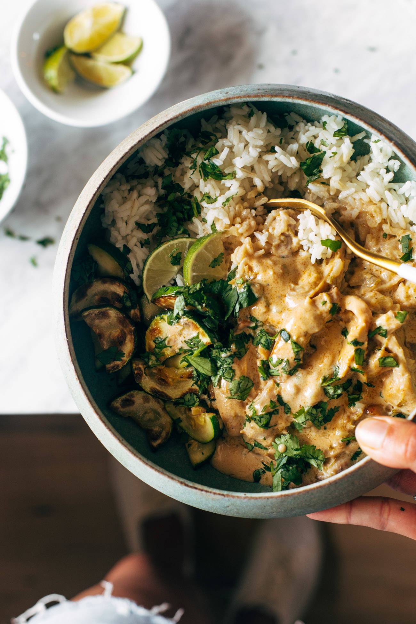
A ruler laid along the zucchini half-moon slice @ (105,298) would read about 3.4 cm.
